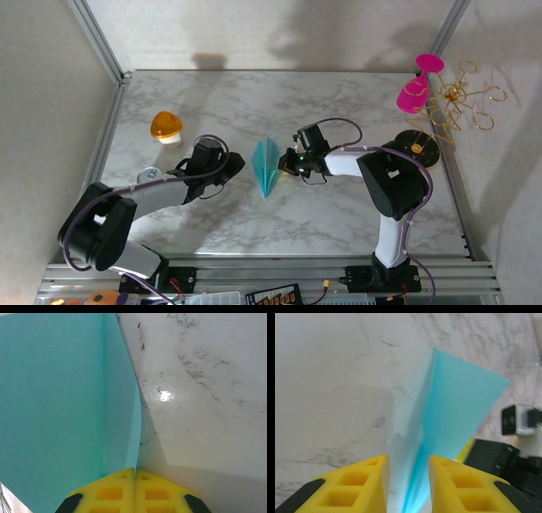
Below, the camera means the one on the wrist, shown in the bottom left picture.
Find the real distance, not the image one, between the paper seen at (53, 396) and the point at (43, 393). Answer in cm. 0.5
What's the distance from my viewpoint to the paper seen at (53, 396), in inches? 3.3
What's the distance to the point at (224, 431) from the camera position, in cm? 6.0
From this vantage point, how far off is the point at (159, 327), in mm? 71
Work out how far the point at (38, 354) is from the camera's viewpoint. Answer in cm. 7.5
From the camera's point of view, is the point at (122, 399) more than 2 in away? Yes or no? yes
